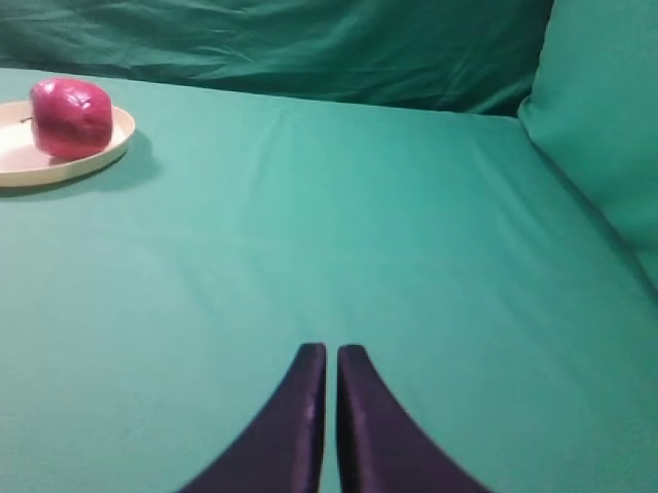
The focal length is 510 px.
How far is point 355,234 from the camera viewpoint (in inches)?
17.15

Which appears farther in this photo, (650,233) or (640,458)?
(650,233)

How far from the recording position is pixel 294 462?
0.072m

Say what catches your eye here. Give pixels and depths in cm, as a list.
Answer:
- apple (70, 116): 48.2 cm

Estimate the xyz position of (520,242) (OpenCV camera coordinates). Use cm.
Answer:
(16.7, 0.4, 44.0)

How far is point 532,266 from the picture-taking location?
412mm

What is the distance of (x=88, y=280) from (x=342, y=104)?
1.421 feet

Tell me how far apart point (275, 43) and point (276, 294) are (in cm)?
45.7

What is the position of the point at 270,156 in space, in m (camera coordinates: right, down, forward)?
(-0.061, -0.089, 0.548)

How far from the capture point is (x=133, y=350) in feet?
1.039

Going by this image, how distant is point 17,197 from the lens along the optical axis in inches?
17.79

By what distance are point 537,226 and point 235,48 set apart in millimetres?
476

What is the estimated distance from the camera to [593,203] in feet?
1.587

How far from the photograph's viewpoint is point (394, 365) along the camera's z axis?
0.319 metres

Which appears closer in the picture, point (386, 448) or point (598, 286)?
point (386, 448)

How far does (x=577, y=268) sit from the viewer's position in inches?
16.29

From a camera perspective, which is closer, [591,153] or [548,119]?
[591,153]

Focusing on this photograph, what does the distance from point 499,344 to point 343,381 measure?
26.9cm
